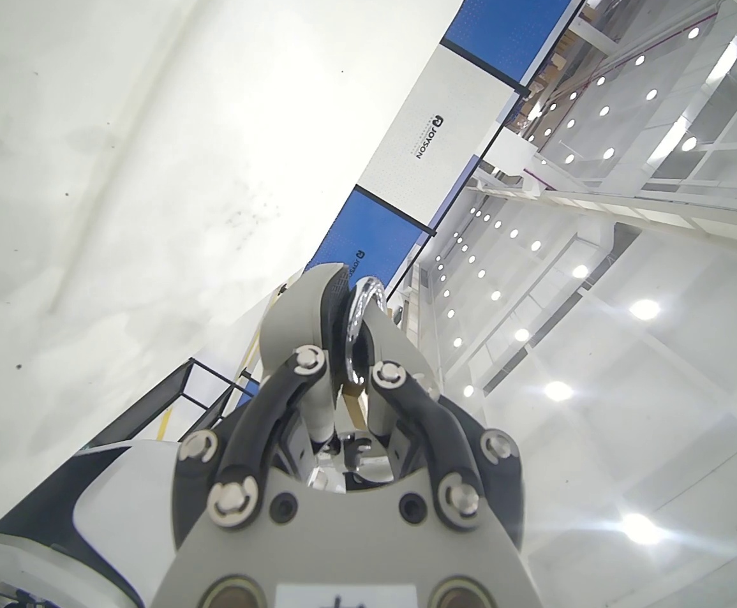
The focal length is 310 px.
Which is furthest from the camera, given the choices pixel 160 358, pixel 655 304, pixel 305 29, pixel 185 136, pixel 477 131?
pixel 655 304

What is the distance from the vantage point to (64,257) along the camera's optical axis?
4.70 inches

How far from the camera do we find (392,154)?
2.999 meters

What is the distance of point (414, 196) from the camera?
3.132 m

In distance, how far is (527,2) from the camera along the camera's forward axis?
7.586ft

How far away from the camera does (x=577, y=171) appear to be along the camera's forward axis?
904.0 cm

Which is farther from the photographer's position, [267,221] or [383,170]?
[383,170]

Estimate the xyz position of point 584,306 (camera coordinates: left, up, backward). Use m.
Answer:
(-5.741, -0.069, -8.185)

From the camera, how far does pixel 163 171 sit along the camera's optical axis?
0.465ft

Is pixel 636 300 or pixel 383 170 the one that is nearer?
pixel 383 170

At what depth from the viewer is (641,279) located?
23.931 feet

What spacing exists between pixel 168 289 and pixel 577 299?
33.489ft

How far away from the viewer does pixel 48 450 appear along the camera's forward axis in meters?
0.187

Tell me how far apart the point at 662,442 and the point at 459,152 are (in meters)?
7.163

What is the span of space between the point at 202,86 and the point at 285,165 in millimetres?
134

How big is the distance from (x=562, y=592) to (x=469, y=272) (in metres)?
9.018

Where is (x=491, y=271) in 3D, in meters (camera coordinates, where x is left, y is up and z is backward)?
(-4.274, 1.138, -10.779)
